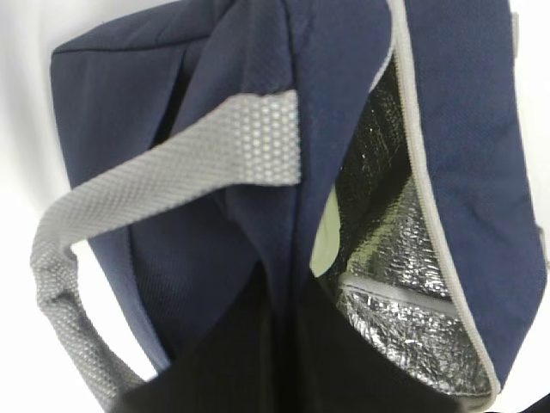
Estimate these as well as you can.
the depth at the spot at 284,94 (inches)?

3.5in

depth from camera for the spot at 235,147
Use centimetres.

9.1cm

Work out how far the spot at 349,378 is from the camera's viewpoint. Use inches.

2.6in

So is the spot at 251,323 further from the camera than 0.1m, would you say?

no

